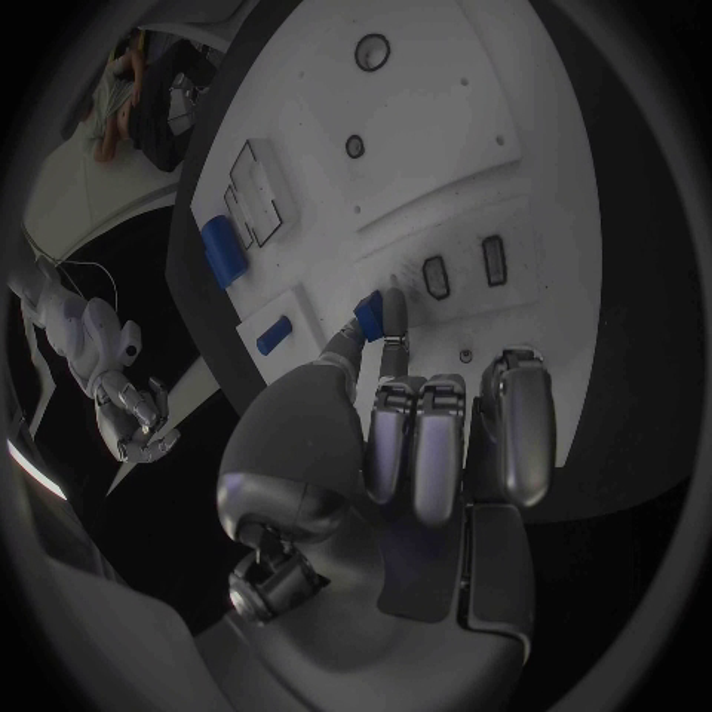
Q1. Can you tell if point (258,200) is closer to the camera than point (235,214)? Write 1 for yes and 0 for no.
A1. 1

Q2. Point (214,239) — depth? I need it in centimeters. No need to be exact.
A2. Roughly 17 centimeters.

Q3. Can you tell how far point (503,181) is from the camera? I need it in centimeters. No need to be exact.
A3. About 8 centimeters from the camera.

